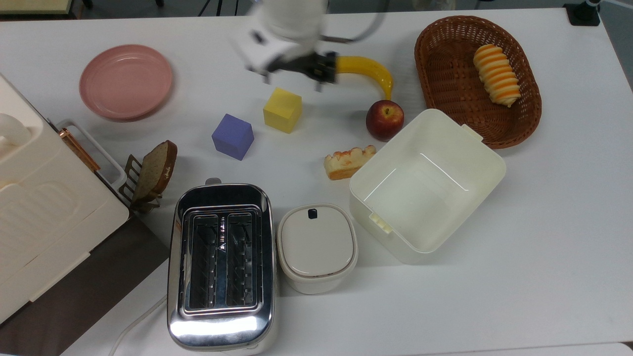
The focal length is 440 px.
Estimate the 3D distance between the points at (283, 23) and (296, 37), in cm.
2.7
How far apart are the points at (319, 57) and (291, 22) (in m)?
0.16
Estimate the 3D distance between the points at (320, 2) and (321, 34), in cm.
8.4
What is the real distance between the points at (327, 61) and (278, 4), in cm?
19.3
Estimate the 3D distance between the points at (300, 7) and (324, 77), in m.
0.24
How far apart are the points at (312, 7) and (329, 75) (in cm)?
20.9
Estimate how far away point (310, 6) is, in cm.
51.9
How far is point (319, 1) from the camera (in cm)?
51.6
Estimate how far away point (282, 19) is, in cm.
54.8
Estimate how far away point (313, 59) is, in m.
0.67
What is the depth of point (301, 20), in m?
0.55
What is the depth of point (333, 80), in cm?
74.0
